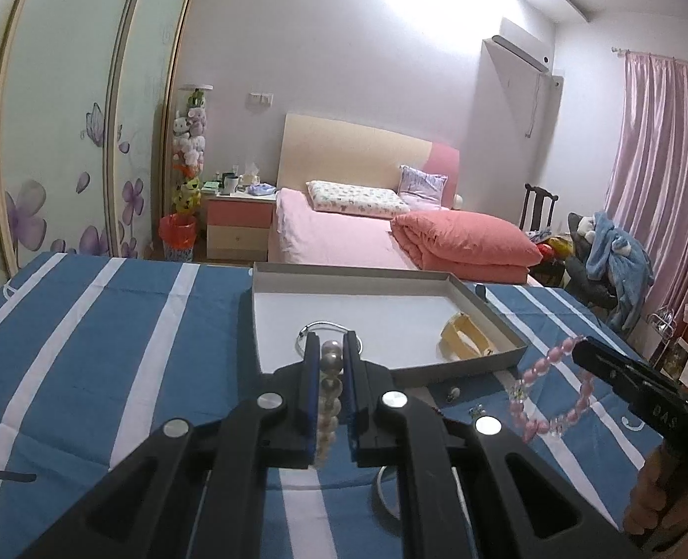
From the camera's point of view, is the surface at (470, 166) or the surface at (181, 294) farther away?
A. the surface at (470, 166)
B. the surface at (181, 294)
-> A. the surface at (470, 166)
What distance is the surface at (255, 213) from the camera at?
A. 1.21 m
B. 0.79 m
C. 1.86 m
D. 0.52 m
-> C. 1.86 m
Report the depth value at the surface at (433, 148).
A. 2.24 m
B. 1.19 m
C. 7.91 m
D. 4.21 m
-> A. 2.24 m
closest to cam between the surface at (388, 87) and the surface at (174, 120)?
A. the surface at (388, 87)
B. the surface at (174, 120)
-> B. the surface at (174, 120)
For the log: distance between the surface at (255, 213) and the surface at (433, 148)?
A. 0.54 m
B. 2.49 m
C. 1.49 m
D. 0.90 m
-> C. 1.49 m
